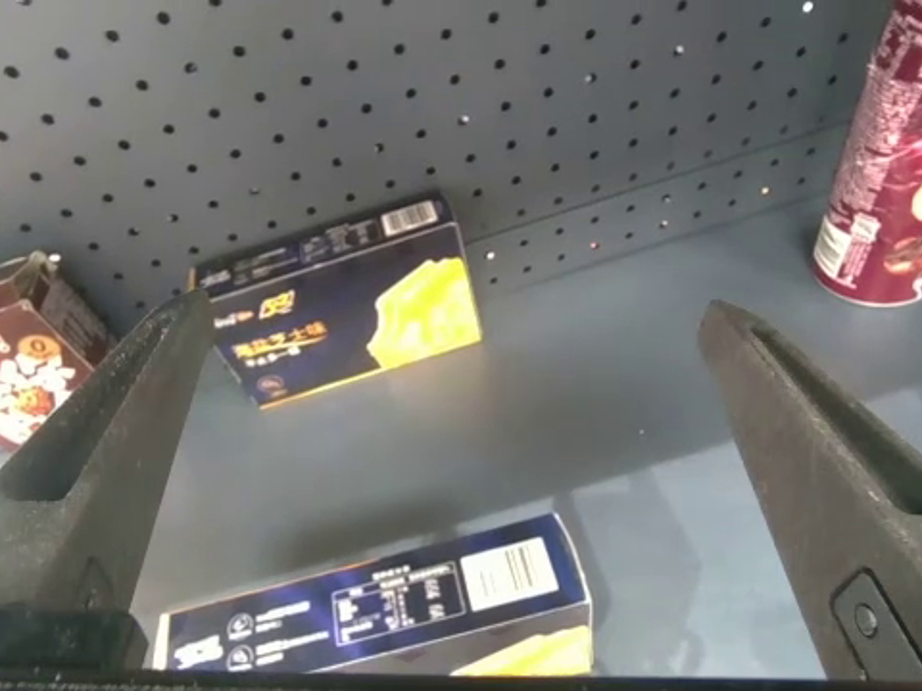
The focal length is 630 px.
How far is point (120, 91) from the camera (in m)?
0.302
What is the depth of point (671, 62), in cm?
35.2
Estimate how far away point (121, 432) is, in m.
0.087
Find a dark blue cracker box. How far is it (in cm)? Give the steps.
Location: (467, 607)
Edge pixels: (239, 595), (588, 595)
Span in the image = 588 - 239 = 349 px
Physical span: about 13.3 cm
Distance from the camera = focal length * physical span / span in the image = 630 * 13.3 / 349 = 24.0 cm
